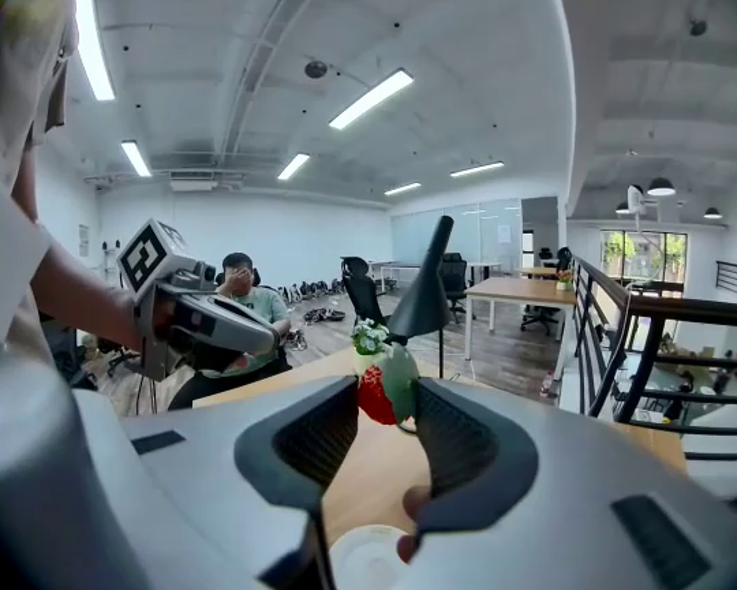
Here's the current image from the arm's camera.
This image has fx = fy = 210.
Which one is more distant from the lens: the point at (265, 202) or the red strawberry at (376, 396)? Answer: That's the point at (265, 202).
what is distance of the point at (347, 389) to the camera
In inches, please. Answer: Depth: 3.7 inches.
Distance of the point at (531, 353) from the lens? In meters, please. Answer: Looks like 1.824 meters.
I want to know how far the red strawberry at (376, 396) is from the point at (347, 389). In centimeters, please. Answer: Looks like 1.6 centimeters.
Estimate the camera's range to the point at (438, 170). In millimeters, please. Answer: 4790 millimeters or so.
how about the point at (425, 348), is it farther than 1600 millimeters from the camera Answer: yes
